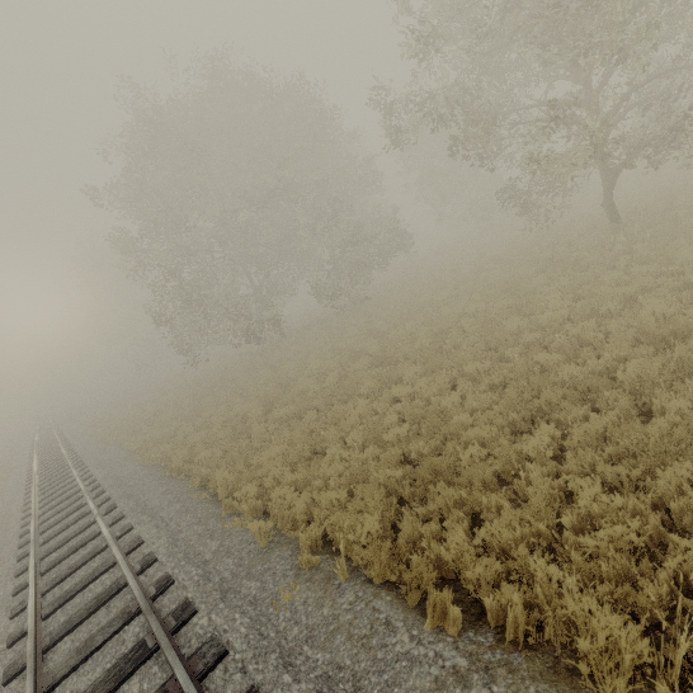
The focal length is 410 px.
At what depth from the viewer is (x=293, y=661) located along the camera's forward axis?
463 centimetres

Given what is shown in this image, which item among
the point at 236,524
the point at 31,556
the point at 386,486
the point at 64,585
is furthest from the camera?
the point at 31,556

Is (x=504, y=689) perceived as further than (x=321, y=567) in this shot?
No

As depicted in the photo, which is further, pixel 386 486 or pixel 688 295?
pixel 688 295

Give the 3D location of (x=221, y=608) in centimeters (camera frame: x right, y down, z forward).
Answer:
(-176, 370, 592)

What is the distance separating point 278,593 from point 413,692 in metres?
2.58

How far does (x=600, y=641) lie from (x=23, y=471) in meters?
32.8

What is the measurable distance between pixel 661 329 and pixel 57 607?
12475mm

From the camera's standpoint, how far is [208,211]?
2326 cm

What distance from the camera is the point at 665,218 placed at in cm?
1339

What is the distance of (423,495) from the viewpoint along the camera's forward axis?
6815 mm

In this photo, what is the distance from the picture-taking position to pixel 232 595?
617 cm

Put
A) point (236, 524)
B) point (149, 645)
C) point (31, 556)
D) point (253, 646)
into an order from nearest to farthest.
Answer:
point (253, 646), point (149, 645), point (236, 524), point (31, 556)

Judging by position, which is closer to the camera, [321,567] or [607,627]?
[607,627]

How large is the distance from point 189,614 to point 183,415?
57.2 feet

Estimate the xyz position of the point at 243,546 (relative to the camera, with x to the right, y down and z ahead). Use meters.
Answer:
(-1.81, 3.53, 7.35)

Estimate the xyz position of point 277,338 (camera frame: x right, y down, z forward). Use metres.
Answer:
(-5.34, -0.69, 31.98)

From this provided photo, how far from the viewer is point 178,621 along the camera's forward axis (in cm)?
599

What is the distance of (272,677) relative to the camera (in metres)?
4.50

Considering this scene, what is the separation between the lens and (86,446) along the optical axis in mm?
25282

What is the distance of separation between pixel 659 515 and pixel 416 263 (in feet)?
114

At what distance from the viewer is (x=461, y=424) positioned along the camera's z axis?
8.07 m

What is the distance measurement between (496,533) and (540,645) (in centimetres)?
131
